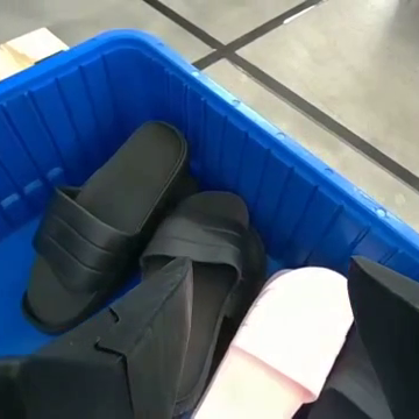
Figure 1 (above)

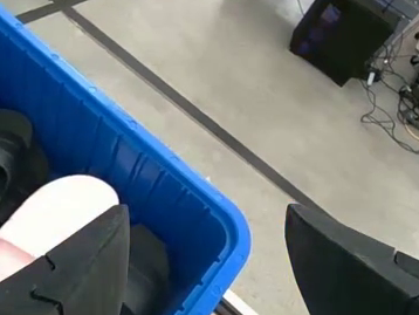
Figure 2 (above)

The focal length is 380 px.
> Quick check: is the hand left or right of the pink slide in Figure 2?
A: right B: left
A
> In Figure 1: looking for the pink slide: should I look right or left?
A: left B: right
B
